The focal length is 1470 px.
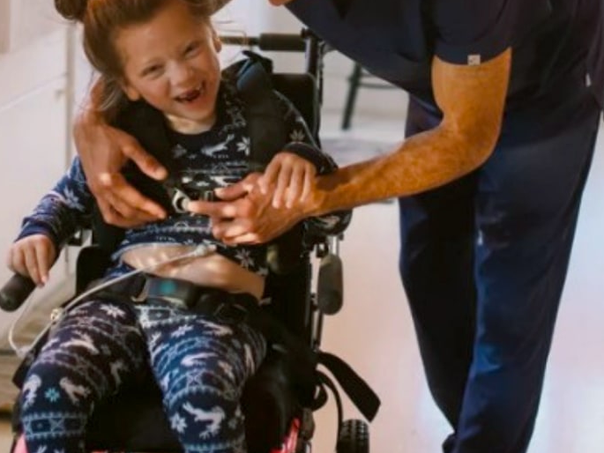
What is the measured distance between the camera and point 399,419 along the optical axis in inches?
121

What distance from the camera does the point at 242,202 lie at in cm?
182

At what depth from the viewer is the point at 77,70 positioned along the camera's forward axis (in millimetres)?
3709

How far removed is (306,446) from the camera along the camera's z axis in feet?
6.53

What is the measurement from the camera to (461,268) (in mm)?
2347

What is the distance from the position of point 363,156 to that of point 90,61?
3.33m

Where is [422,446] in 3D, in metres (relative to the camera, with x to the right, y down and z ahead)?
(0.24, 0.44, 2.94)

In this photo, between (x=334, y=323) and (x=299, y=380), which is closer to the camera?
(x=299, y=380)

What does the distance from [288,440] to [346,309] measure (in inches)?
76.0

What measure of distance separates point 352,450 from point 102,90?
61 centimetres

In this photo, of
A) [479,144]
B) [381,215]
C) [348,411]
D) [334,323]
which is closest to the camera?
[479,144]

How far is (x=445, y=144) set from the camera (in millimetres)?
1801

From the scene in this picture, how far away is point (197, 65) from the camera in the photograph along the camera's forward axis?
6.39ft

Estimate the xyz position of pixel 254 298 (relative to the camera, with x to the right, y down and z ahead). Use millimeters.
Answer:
(-64, 96, 1970)

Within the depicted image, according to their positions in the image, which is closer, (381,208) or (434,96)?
(434,96)

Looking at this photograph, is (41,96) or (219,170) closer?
(219,170)

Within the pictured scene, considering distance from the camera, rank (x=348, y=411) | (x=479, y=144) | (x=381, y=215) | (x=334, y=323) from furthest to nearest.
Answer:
(x=381, y=215) > (x=334, y=323) > (x=348, y=411) > (x=479, y=144)

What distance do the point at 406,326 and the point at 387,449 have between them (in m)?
0.77

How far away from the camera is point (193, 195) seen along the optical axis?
2.00 metres

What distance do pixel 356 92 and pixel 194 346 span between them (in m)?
4.19

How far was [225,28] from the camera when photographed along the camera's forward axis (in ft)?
7.77

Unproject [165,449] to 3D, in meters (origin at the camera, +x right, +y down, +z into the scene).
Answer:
(-0.17, 0.27, 1.78)

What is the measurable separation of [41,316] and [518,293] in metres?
1.69
